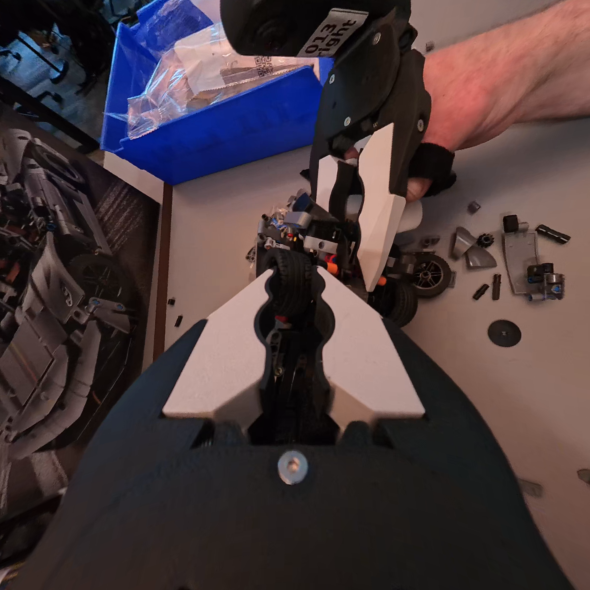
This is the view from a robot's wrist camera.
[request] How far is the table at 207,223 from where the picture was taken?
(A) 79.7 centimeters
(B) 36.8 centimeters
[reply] B
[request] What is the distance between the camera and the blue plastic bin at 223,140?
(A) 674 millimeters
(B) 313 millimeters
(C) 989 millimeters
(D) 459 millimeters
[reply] B
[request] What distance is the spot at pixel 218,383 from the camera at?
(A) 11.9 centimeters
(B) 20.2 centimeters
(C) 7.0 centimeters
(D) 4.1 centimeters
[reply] C
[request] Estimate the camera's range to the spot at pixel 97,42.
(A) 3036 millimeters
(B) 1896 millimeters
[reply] B
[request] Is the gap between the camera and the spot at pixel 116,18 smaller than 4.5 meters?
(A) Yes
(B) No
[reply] A
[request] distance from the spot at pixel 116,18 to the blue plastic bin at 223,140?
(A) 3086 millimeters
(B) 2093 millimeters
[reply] A
